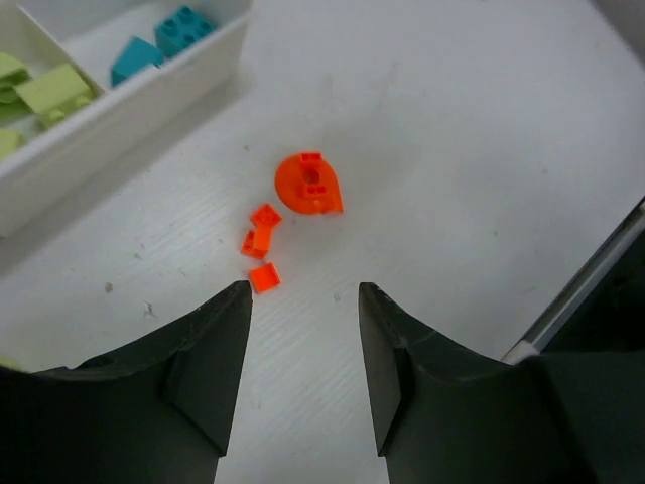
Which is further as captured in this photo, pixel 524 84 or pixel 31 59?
pixel 524 84

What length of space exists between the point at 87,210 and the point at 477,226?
0.934ft

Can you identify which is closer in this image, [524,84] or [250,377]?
[250,377]

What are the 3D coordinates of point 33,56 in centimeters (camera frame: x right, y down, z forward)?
(-18.3, -12.0, 24.5)

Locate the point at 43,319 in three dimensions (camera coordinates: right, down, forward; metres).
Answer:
(-0.159, 0.040, 0.221)

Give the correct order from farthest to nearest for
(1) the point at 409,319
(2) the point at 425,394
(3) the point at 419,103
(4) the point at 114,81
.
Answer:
1. (3) the point at 419,103
2. (4) the point at 114,81
3. (1) the point at 409,319
4. (2) the point at 425,394

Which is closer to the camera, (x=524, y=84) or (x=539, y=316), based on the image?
(x=539, y=316)

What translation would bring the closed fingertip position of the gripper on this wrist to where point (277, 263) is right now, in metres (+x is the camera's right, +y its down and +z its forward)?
(-0.026, -0.005, 0.118)

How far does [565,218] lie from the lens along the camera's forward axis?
0.356 meters

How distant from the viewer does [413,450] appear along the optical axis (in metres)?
0.072

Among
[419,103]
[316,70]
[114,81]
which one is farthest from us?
[419,103]

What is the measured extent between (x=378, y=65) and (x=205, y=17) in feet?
0.470

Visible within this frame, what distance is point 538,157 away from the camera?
0.365m

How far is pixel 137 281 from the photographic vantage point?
239 mm

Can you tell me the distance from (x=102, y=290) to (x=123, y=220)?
0.045 m

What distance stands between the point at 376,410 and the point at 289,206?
186mm

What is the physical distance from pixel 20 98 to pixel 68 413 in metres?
0.261

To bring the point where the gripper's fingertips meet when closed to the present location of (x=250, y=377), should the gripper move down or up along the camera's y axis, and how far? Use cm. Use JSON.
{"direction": "down", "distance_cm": 6.5}

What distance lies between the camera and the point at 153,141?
26.4 cm

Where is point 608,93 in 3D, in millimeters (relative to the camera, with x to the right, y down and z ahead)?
(306, -166, 420)

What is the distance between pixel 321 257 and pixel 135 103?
148 millimetres

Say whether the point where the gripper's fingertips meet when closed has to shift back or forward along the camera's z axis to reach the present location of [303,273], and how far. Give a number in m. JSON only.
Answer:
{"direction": "forward", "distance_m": 0.122}

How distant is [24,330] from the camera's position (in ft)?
0.711

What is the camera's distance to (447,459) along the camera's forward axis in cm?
6.1

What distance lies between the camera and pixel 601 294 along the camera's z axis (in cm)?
33.1

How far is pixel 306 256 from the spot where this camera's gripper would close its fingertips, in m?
0.126

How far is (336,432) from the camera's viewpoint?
0.251 m
